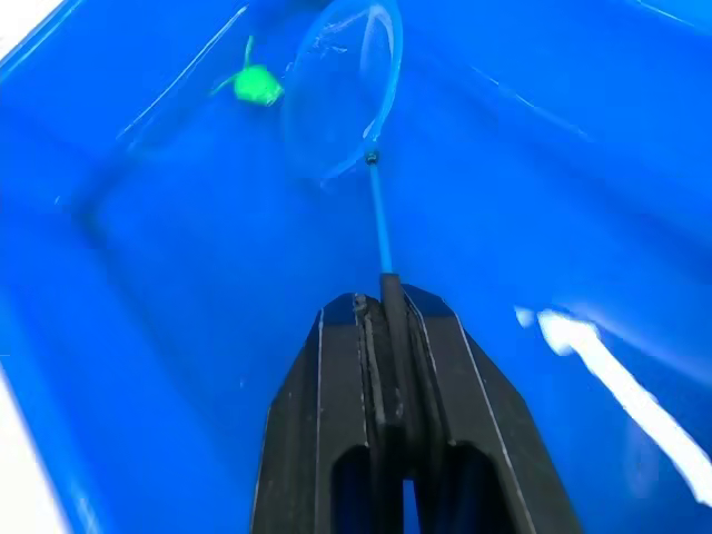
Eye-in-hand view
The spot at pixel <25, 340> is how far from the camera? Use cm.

I'd estimate 12.3 centimetres.

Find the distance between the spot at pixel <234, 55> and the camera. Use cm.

Roughly 20.4 centimetres from the viewpoint.

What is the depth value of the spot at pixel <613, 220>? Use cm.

14.1 centimetres, roughly.

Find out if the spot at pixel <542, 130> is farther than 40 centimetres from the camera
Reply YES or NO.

NO

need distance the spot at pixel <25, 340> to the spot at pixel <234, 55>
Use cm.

15.0 centimetres

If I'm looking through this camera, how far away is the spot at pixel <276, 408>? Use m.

I'd say 0.063 metres.

